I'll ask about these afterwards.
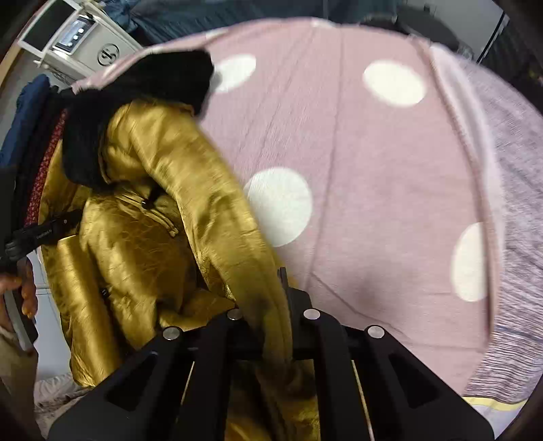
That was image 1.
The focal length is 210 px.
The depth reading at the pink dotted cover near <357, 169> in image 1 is 5.6in.
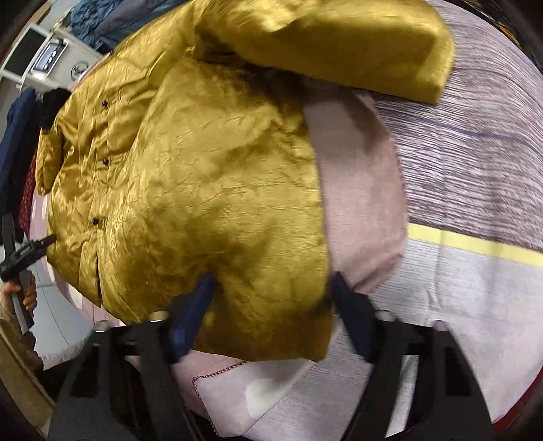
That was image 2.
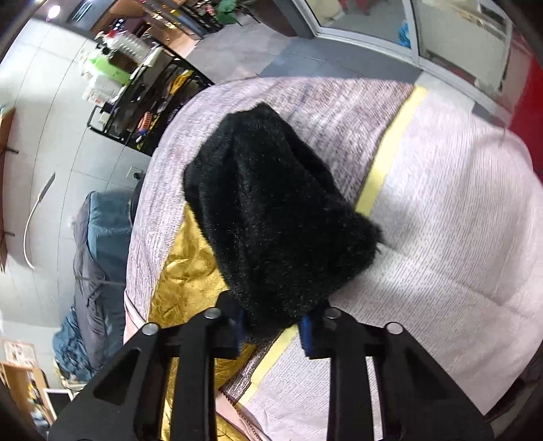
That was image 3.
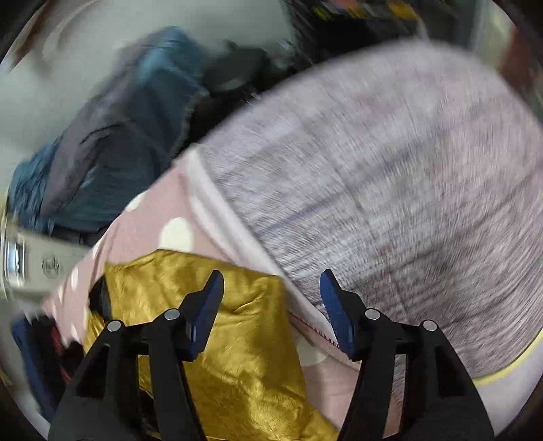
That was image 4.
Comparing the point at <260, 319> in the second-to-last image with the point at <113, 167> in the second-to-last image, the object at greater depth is the point at <113, 167> in the second-to-last image.
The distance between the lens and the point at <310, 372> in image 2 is 5.3in.
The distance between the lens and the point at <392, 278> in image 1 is 5.1in.
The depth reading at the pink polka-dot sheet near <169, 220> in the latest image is 10.6in.
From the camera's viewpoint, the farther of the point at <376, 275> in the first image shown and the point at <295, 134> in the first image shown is the point at <295, 134> in the first image shown.
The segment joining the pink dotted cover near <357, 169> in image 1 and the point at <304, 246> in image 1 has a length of 2.7in.
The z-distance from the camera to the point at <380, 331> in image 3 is 2.7in.
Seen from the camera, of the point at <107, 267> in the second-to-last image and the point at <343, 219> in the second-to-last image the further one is the point at <107, 267> in the second-to-last image.
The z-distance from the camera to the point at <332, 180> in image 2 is 4.7in.
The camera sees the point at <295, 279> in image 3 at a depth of 3.3in.
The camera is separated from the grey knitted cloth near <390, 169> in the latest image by 6.5in.
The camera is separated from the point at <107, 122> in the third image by 18.9in.
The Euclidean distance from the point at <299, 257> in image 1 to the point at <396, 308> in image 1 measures 3.5in.
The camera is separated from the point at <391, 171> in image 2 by 4.5in.
